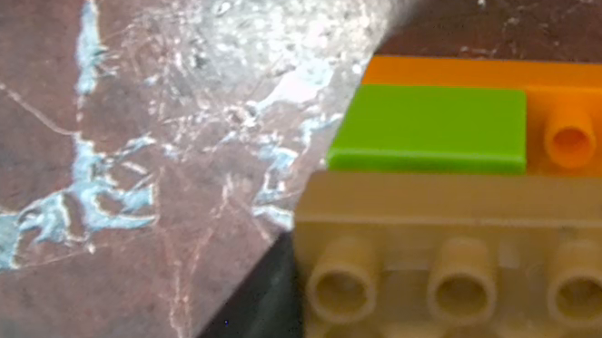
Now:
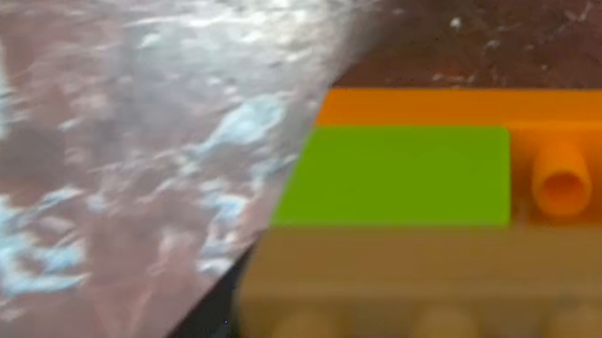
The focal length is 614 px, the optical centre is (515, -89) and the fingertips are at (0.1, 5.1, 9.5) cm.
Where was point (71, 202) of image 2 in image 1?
[149, 149]
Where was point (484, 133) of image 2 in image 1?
[504, 94]
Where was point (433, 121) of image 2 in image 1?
[460, 84]
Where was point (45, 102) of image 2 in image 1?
[134, 60]
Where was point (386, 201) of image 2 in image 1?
[420, 144]
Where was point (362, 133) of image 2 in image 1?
[400, 92]
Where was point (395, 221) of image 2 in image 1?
[427, 159]
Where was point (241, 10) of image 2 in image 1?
out of view
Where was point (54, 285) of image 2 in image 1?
[129, 224]
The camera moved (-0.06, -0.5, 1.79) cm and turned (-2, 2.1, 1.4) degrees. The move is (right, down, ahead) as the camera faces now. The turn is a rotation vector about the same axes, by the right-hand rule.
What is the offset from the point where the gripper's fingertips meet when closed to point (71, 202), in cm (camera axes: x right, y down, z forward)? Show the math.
Same point in image 1: (149, 149)
Lens distortion: small
With the camera's turn undone = (149, 149) rotated by (2, -2.1, -1.4) degrees = (129, 139)
Parallax in y = 139 - 202 = -63 px
Pixels from centre = 139 - (-89) = 228 px
Depth = (focal length * move down - pixels from centre * move ahead) / parallax = (614 * (-0.5) - 228 * 1.79) / (-63) = (-307 - 408.12) / (-63) = -715.12 / (-63) = 11.4 cm
Right of the camera ≈ -8.3 cm
Down from the camera ≈ 5.0 cm
From the fingertips = (right, down, depth) - fingertips = (-8.3, 5.0, 11.4) - (0.1, 5.1, 9.5) = (-8.4, -0.1, 1.9) cm
Would closing now pinch that exact spot? no
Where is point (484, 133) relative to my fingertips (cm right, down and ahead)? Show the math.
Same point in image 1: (504, 94)
Lens distortion: small
With the camera's turn undone = (504, 94) rotated by (2, -2.1, -1.4) degrees = (486, 72)
Parallax in y = 72 - 133 = -61 px
Pixels from centre = 72 - (-89) = 161 px
Depth = (focal length * move down - pixels from centre * move ahead) / parallax = (614 * (-0.5) - 161 * 1.79) / (-61) = (-307 - 288.19) / (-61) = -595.19 / (-61) = 9.8 cm
Right of the camera ≈ -0.5 cm
Down from the camera ≈ 3.3 cm
From the fingertips = (right, down, depth) - fingertips = (-0.5, 3.3, 9.8) - (0.1, 5.1, 9.5) = (-0.6, -1.8, 0.3) cm
Would closing now pinch that exact spot? maybe
